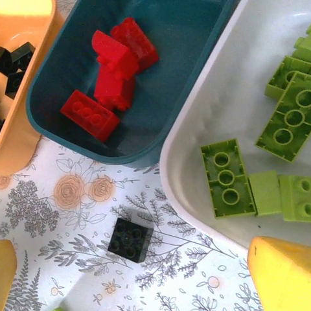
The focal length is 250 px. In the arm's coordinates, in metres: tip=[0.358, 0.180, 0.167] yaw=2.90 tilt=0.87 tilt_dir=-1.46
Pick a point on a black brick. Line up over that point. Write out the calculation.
Black brick: at (131, 239)
Spot straight below the gripper: (194, 249)
Error right in the image ≈ -0.052 m
Error up in the image ≈ 0.010 m
Image right, in the arm's axes = (cos(yaw), sin(yaw)) = (cos(2.90), sin(2.90)) = (-0.971, 0.239)
Image up, in the arm's axes = (-sin(yaw), cos(yaw)) = (-0.239, -0.971)
Move = error right × image right + error up × image up = -0.052 × (-0.971, 0.239) + 0.010 × (-0.239, -0.971) = (0.048, -0.022) m
Target = tip + move = (0.358, 0.180) + (0.048, -0.022) = (0.406, 0.158) m
Length of the move = √(0.048² + (-0.022)²) = 0.053 m
Lined up already (within 0.02 m)? 0.053 ≥ 0.02, so no
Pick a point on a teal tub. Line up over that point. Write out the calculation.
Teal tub: at (192, 39)
Spot straight below the gripper: (194, 249)
Error right in the image ≈ 0.022 m
Error up in the image ≈ 0.223 m
Image right, in the arm's axes = (cos(yaw), sin(yaw)) = (cos(2.90), sin(2.90)) = (-0.971, 0.239)
Image up, in the arm's axes = (-sin(yaw), cos(yaw)) = (-0.239, -0.971)
Move = error right × image right + error up × image up = 0.022 × (-0.971, 0.239) + 0.223 × (-0.239, -0.971) = (-0.075, -0.211) m
Target = tip + move = (0.358, 0.180) + (-0.075, -0.211) = (0.283, -0.031) m
Length of the move = √((-0.075)² + (-0.211)²) = 0.224 m
Lined up already (within 0.02 m)? 0.224 ≥ 0.02, so no
